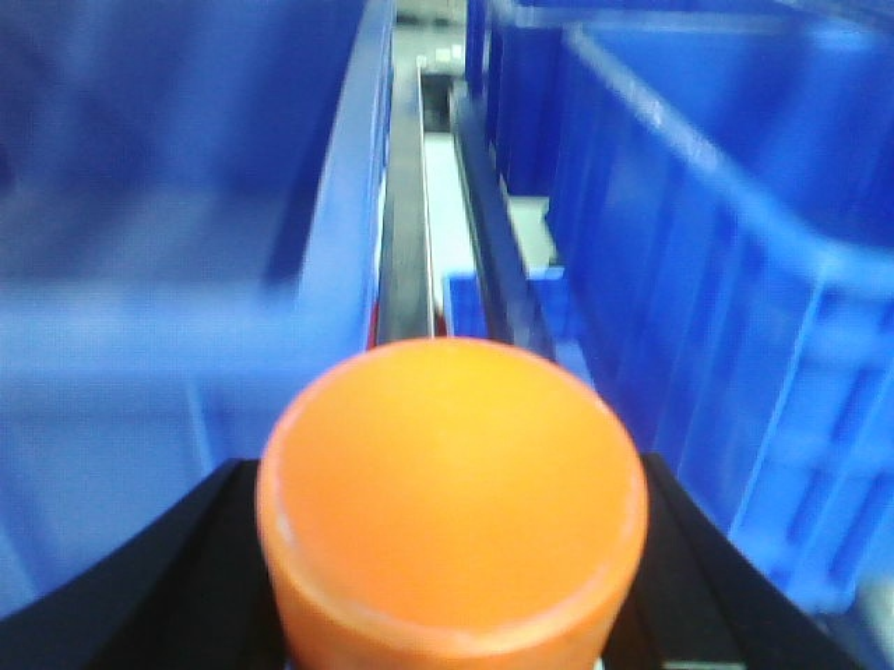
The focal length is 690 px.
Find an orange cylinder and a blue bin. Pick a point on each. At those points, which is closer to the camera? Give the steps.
Orange cylinder: pixel (451, 489), depth ≈ 7.7 cm
Blue bin: pixel (193, 143), depth ≈ 55.3 cm
Comparison: 7.7 < 55.3
Closer to the camera: orange cylinder
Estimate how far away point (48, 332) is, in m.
0.154
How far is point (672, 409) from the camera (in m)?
0.322
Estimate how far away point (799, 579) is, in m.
0.289
